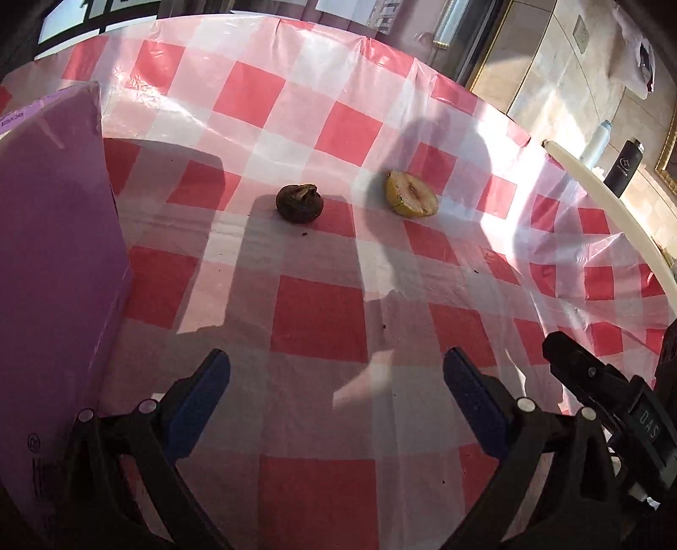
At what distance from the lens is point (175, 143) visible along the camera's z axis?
192 mm

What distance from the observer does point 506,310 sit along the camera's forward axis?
228mm

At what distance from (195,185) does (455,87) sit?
0.29m

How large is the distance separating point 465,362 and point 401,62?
0.27 metres

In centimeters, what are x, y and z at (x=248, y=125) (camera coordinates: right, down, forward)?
(-8.7, -14.9, 21.2)

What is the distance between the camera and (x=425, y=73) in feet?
0.65

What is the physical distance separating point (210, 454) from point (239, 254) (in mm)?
127

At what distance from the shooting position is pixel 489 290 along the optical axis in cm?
24.0

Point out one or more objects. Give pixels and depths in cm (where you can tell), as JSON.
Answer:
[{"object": "dark wrinkled fruit", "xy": [299, 203], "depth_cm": 19.8}, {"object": "black bottle", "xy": [624, 165]}, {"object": "purple box", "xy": [51, 237]}, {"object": "yellow halved fruit", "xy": [411, 193], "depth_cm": 26.1}, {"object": "white bottle", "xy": [595, 142]}, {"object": "red-and-white checked tablecloth", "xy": [317, 317], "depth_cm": 15.7}]

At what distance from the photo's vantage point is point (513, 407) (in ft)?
0.20

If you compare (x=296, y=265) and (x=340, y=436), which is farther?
(x=296, y=265)

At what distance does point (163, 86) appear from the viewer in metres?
0.16

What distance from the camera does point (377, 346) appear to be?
0.511ft

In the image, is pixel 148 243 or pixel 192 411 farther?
pixel 148 243

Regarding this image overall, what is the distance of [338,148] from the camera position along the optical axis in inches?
9.68

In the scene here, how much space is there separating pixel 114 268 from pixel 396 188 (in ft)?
0.82

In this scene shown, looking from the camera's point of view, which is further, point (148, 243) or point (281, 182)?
point (281, 182)

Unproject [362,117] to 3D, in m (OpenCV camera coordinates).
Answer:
(0.025, -0.161, 0.226)
